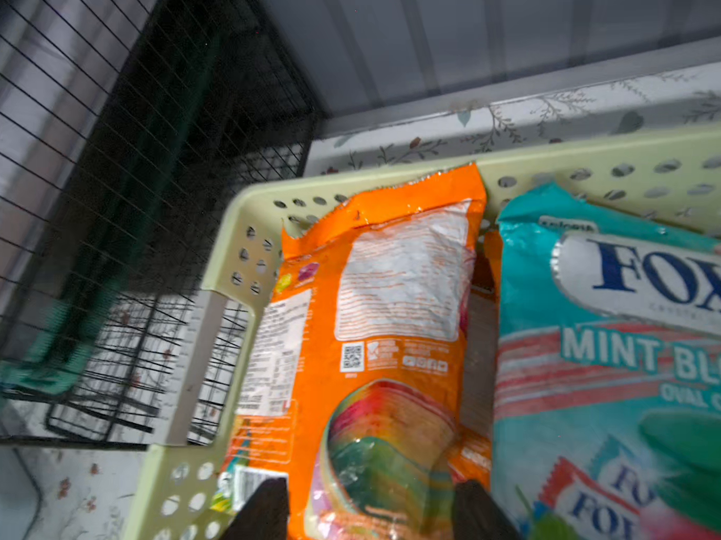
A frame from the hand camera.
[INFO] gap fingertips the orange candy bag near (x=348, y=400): 0.044 meters
